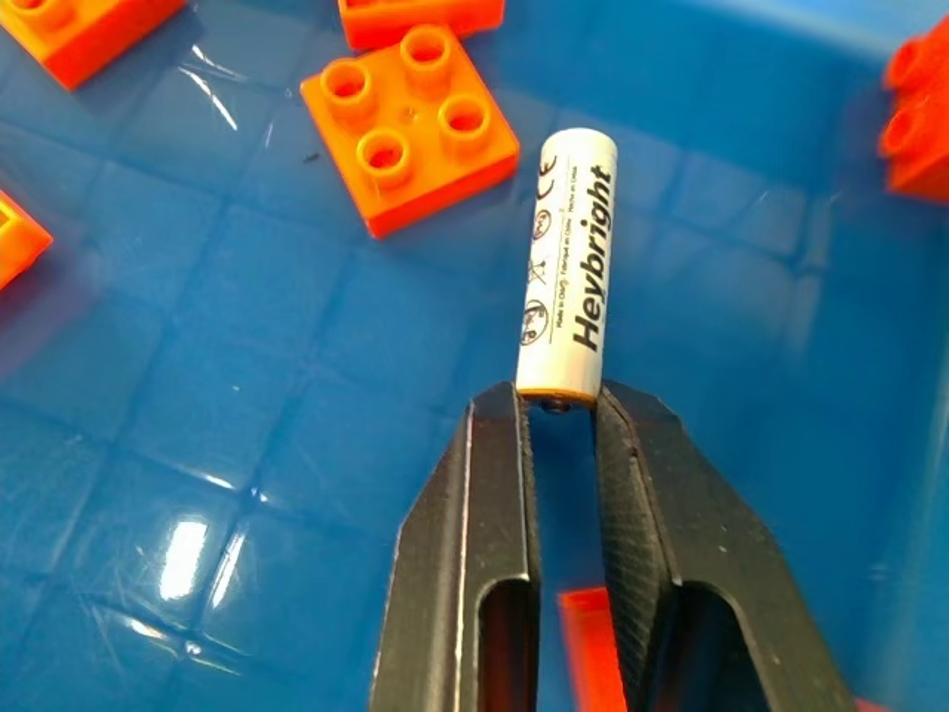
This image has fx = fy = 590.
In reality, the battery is 1.4 centimeters wide.
